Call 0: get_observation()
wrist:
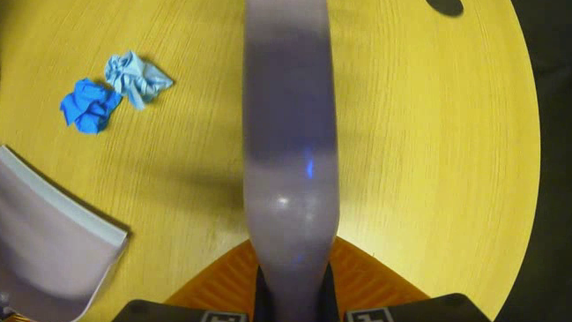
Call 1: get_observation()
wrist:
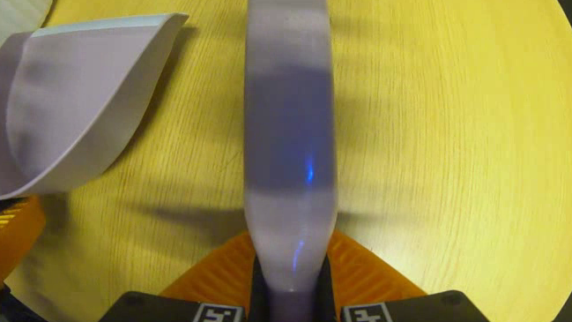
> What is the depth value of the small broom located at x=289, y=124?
0.096 m
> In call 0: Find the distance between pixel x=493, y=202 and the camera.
0.203 m
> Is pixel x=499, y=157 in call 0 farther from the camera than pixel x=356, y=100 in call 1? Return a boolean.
true
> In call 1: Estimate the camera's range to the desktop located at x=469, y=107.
0.163 m
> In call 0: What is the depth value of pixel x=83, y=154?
0.189 m
